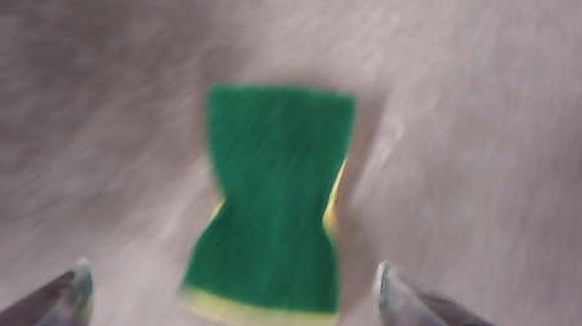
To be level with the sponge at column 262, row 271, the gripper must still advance 9.7 cm.
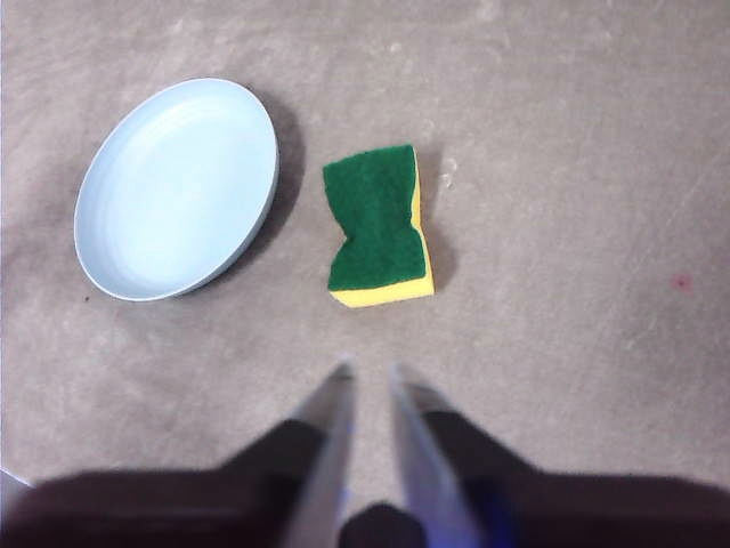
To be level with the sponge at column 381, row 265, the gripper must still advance 19.1 cm.
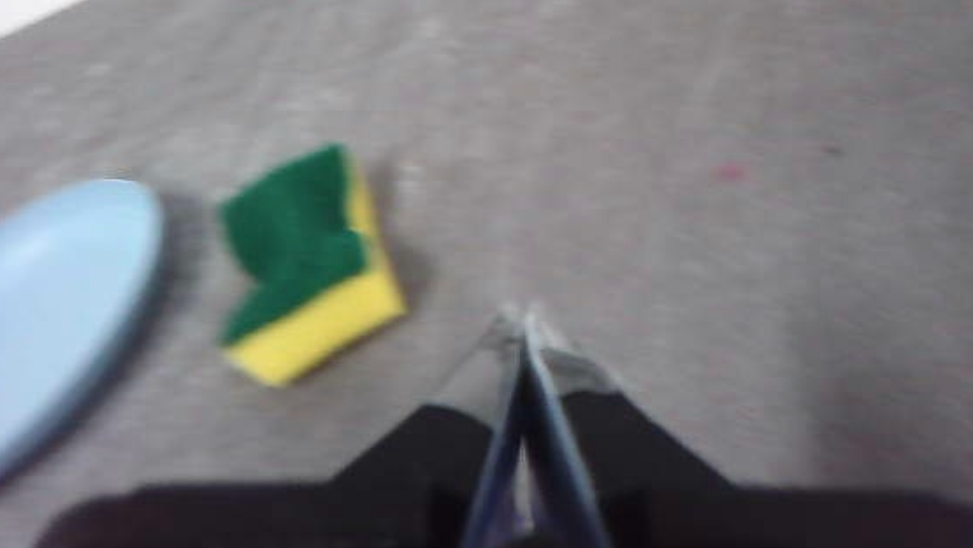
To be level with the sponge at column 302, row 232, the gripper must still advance 19.0 cm.
